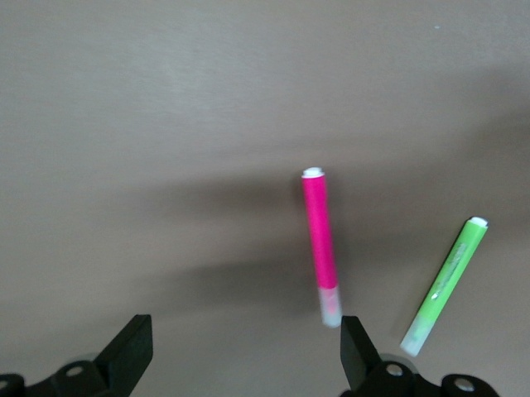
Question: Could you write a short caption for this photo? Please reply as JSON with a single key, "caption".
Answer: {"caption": "Two brightly colored markers lie on a plain gray surface in front of a black gripper."}

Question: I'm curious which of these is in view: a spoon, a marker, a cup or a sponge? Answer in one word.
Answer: Marker

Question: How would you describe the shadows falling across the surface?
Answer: Soft, blurry and diffuse

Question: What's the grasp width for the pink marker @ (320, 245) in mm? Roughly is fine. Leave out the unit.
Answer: 15

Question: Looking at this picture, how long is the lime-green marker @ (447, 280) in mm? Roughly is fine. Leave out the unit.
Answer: 137

